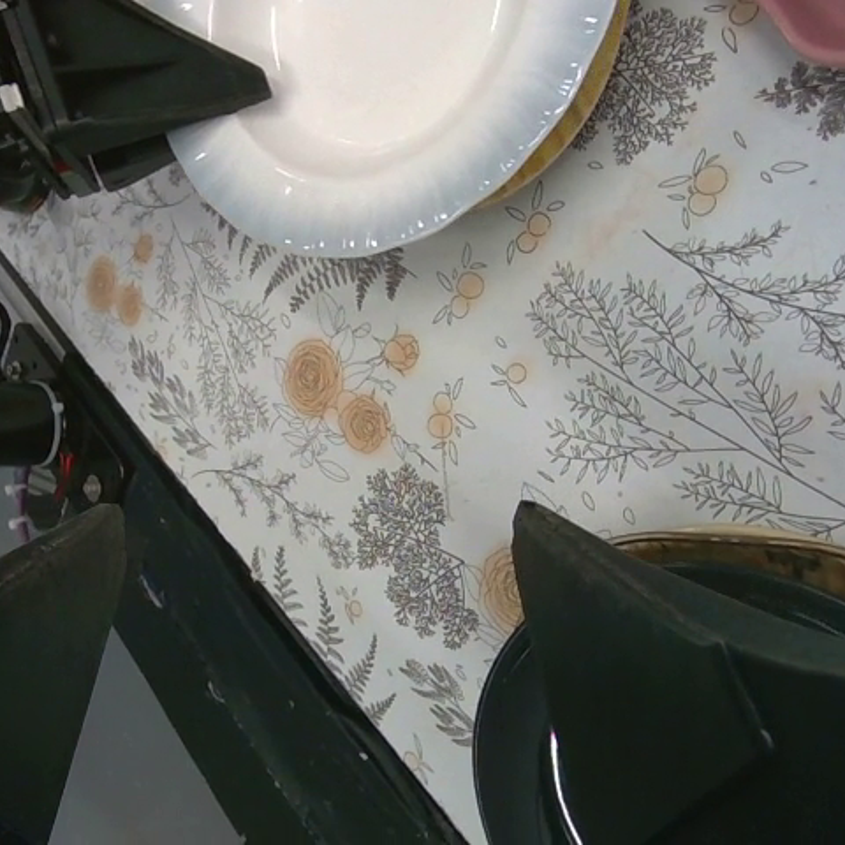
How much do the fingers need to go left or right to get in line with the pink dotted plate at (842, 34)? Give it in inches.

Right: 5.7 in

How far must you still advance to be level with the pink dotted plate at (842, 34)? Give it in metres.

Approx. 0.125 m

